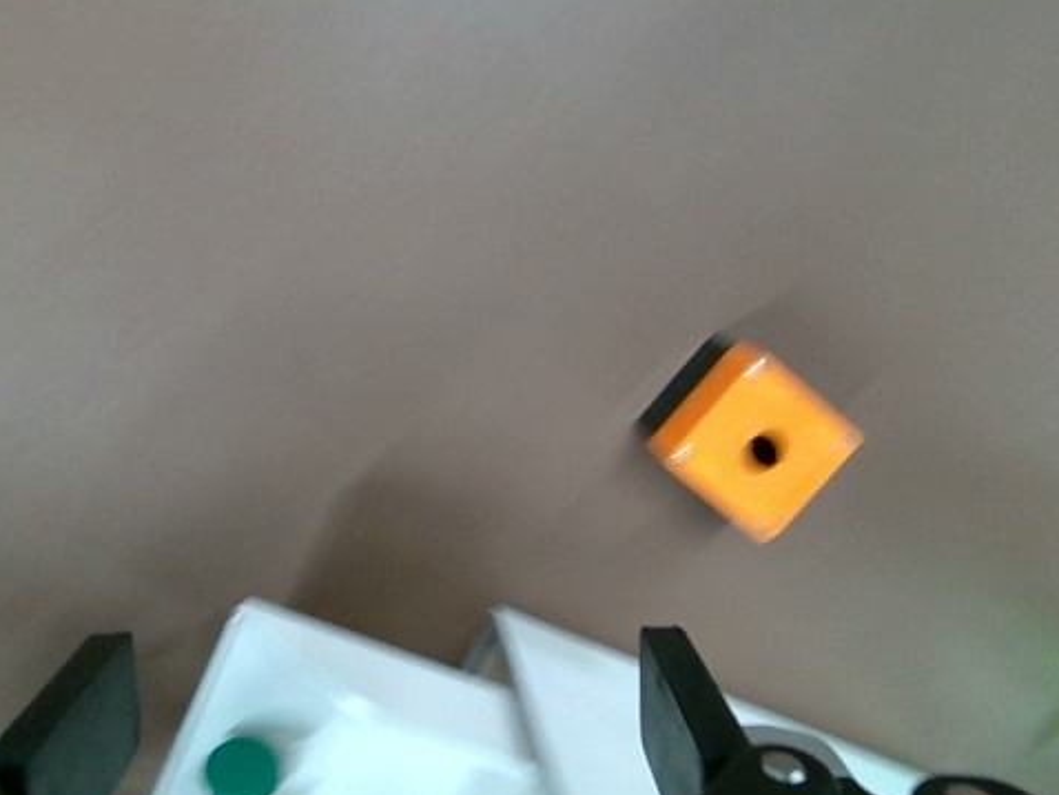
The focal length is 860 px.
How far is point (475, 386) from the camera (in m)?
0.497
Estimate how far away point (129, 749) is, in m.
0.148
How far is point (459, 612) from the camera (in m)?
0.523
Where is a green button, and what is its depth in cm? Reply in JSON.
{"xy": [244, 771], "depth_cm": 42.9}
